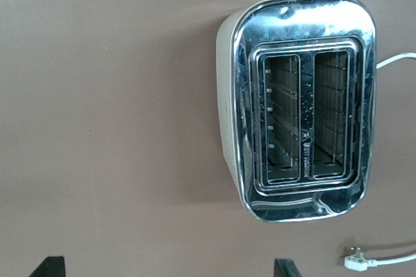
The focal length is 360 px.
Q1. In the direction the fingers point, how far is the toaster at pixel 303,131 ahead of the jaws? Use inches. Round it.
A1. 9 inches from the fingertips.

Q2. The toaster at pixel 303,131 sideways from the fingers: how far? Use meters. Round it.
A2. 0.13 meters to the right to line up with the toaster at pixel 303,131.

